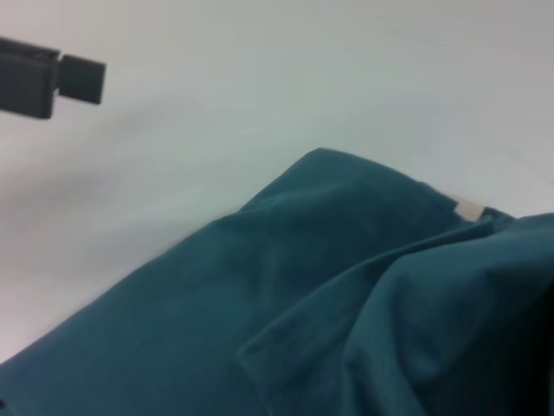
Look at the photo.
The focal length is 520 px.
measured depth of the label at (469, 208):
12 inches.
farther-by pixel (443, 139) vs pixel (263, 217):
4 inches.
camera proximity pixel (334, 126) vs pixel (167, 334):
Pixel (167, 334).
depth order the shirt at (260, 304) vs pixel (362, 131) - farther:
Pixel (362, 131).
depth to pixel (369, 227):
12 inches.
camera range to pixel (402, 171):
14 inches.
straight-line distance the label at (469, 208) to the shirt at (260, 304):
5 inches.
